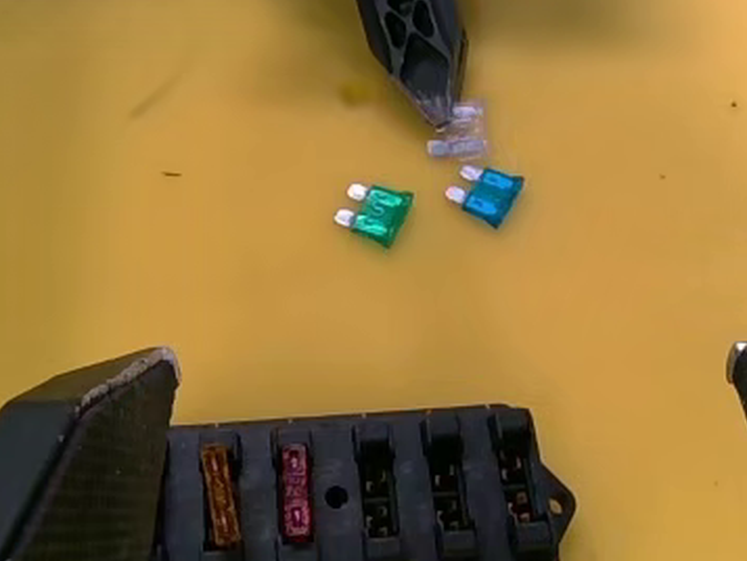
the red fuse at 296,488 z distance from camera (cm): 16.4
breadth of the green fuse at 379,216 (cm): 1.9
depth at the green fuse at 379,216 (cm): 23.2
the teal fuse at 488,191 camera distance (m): 0.238
